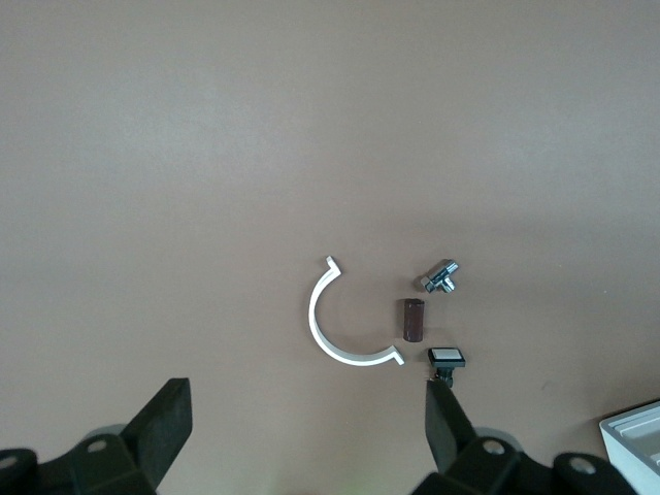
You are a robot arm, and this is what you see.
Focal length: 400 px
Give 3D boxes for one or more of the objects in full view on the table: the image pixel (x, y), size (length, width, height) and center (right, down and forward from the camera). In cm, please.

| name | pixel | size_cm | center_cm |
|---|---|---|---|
| shiny metal pipe fitting | [440, 278] | [5.8, 4.1, 1.7] | [16.9, 4.7, 59.8] |
| dark brown cylinder | [414, 308] | [6.3, 2.8, 2.0] | [12.6, 11.0, 60.7] |
| white curved plastic part | [391, 352] | [20.0, 9.2, 2.1] | [2.1, 11.9, 60.8] |

